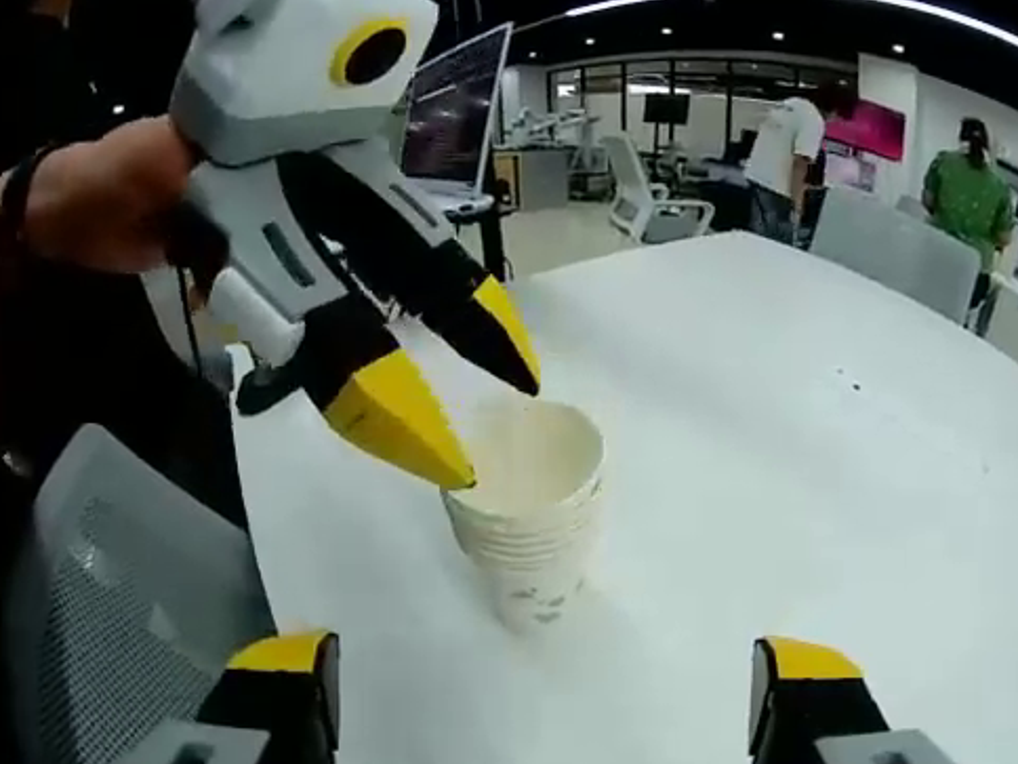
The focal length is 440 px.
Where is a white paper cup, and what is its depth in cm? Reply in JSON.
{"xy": [528, 523], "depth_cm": 16.8}
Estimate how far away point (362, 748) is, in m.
0.180
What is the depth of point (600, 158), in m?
4.643
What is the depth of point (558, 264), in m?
2.971
